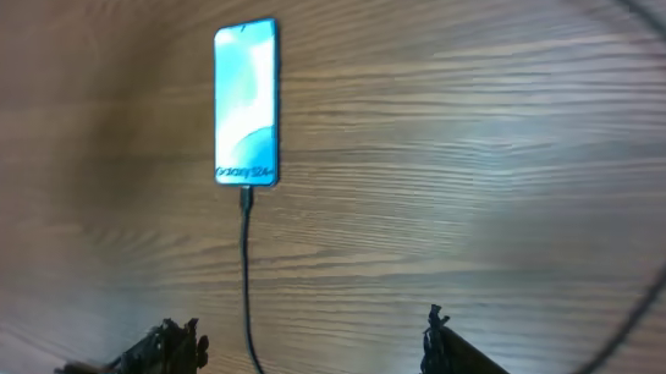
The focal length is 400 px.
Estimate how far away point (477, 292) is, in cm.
30.8
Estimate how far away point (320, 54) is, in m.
0.357
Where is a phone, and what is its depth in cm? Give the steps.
Position in the image: (247, 40)
Endpoints: (245, 24), (247, 185)
Size in pixels = √((247 − 245)² + (185 − 24)²) = 161 px
True size ≈ 15.6 cm
Distance from the camera = focal length × true size ÷ size in pixels = 400 × 15.6 ÷ 161 = 38.8 cm
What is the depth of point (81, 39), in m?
0.513
